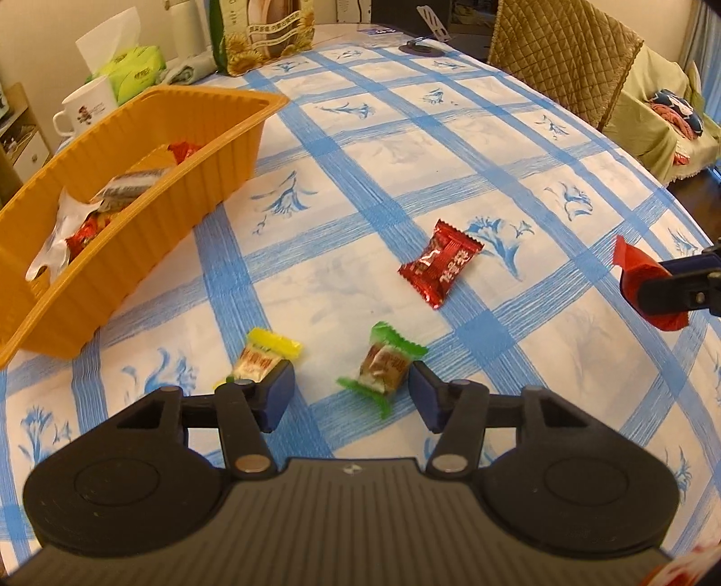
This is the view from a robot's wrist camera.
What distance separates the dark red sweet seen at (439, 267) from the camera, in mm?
193 mm
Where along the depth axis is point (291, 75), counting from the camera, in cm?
42.4 cm
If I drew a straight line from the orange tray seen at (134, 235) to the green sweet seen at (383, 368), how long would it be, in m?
0.165 m
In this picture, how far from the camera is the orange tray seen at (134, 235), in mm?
175 mm
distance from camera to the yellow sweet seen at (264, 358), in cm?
16.5 cm
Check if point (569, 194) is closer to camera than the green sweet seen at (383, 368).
no
